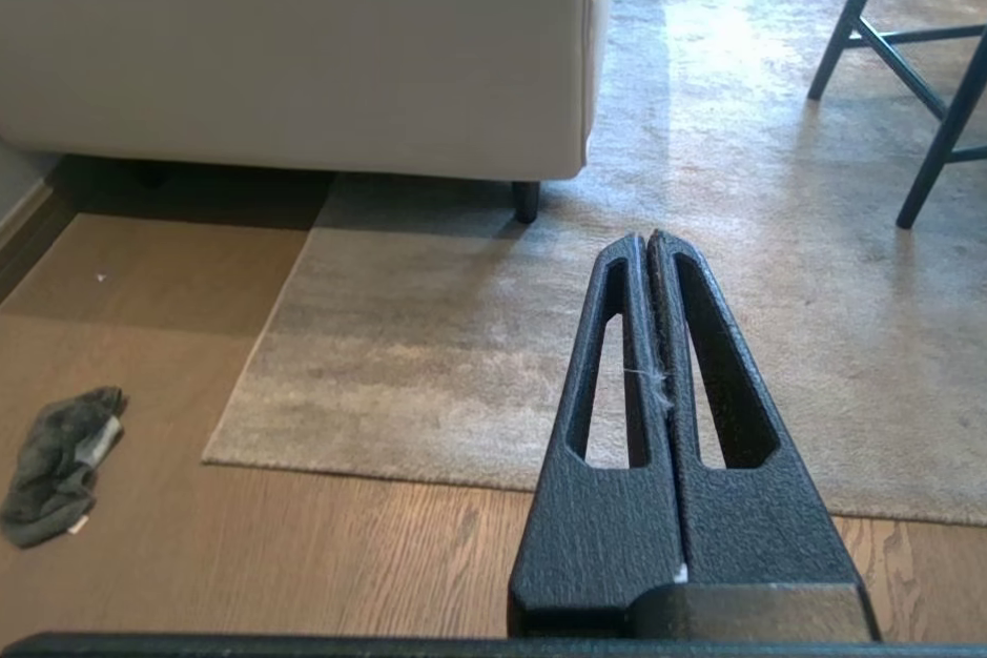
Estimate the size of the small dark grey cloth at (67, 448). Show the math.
True size ≈ 18.1 cm
Edge pixels: (33, 544), (87, 392)
Size in the image = √((87 − 33)² + (544 − 392)²) = 161 px
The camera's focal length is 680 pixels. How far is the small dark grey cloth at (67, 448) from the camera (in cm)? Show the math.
Depth = focal length × true size / size in the image = 680 × 18.1 / 161 = 76.4 cm
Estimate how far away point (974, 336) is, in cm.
96.7
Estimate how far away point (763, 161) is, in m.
1.21
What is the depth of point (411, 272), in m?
1.02
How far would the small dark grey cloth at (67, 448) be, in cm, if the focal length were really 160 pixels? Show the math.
Depth = focal length × true size / size in the image = 160 × 18.1 / 161 = 18.0 cm
